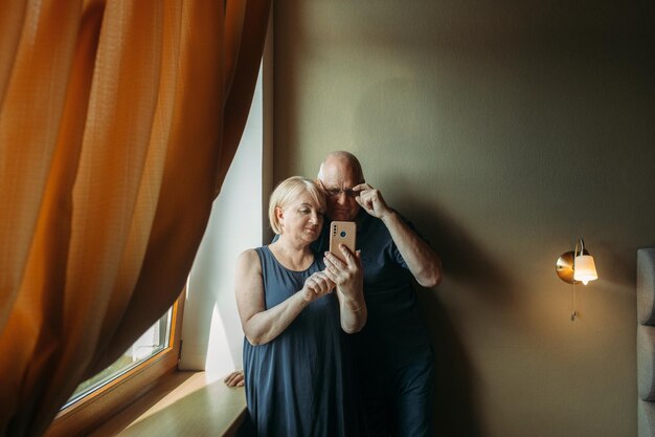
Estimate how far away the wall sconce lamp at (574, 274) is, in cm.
183.2
